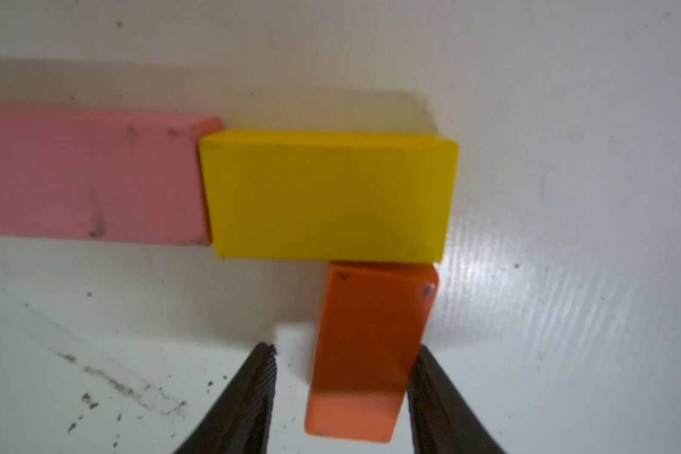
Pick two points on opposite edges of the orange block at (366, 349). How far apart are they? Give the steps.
Real size ≈ 2.9 cm
Edge pixels: (316, 341), (417, 357)
Size in pixels = √((417 - 316)² + (357 - 341)²) = 102 px
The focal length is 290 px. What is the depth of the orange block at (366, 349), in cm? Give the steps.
Depth = focal length · real size / size in pixels = 290 · 2.9 / 102 = 8.2 cm
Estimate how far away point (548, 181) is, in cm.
7.8
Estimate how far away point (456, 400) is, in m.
0.069
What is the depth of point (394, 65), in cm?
6.9
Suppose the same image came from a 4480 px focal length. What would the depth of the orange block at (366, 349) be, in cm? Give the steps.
Depth = focal length · real size / size in pixels = 4480 · 2.9 / 102 = 127.4 cm
